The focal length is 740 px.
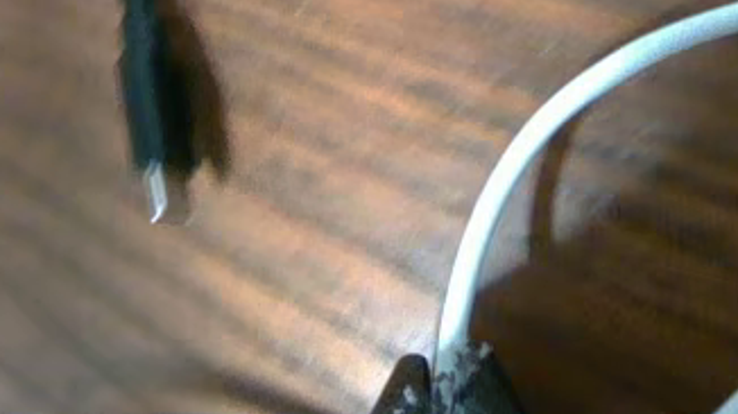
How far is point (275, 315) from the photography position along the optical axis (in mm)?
114

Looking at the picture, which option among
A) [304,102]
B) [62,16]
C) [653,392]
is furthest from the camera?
[62,16]

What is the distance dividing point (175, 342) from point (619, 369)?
0.072 meters

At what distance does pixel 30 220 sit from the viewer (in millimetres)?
140

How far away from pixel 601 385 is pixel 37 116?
0.347 feet

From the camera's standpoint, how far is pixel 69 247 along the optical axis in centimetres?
13.5

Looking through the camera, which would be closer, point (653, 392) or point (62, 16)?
point (653, 392)

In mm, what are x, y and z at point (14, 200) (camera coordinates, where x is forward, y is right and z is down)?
(141, -65, -1)

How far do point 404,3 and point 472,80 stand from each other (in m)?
0.014

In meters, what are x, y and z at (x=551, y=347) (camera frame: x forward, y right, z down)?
(0.091, 0.023, 0.017)

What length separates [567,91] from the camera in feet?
0.281

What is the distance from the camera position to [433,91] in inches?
3.74

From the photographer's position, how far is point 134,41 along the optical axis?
0.117 metres

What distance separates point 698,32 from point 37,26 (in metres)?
0.110

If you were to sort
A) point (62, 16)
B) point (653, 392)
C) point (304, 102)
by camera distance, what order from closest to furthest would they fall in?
point (653, 392)
point (304, 102)
point (62, 16)

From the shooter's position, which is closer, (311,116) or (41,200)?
(311,116)

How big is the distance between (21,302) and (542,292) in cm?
10.2

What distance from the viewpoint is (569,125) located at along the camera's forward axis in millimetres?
86

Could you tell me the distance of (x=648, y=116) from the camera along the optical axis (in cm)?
8.1

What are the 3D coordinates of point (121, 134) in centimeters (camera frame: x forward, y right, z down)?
(12.5, -4.1, -1.2)

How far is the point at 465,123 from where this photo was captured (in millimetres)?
93

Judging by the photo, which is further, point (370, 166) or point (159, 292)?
point (159, 292)
